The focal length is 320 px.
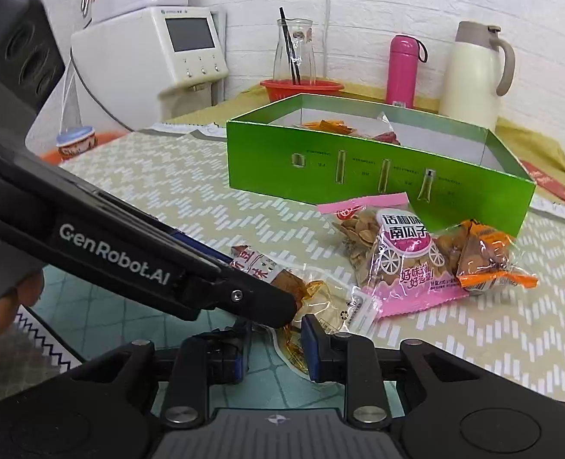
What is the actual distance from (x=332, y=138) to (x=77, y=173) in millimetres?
338

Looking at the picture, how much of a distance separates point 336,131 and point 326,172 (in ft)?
0.353

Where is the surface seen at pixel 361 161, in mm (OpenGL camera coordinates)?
(63, 55, -250)

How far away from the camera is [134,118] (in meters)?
0.751

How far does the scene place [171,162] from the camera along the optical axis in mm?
383

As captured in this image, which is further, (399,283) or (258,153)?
(258,153)

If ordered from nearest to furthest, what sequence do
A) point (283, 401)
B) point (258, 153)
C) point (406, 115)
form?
point (283, 401) < point (258, 153) < point (406, 115)

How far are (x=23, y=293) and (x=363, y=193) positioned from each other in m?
0.247

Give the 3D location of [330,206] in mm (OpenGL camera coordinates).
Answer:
(33, 16, -222)

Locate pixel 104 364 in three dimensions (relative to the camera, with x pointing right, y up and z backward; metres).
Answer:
(-0.048, -0.036, -0.072)

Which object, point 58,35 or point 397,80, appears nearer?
point 397,80

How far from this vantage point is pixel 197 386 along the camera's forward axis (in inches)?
2.58

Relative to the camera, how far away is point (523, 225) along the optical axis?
0.275 meters

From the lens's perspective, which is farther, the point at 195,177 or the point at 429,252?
the point at 195,177

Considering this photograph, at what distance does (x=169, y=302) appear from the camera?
87 mm

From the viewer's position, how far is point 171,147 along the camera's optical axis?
1.434 ft

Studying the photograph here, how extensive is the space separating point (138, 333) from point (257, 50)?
2.678 feet

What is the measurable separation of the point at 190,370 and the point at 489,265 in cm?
18.0

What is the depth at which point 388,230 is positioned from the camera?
0.621 feet

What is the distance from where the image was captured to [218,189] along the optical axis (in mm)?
316

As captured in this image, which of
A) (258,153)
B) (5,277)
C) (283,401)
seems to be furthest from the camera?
(258,153)

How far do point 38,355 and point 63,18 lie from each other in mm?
1118

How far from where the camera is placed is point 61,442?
0.037 meters
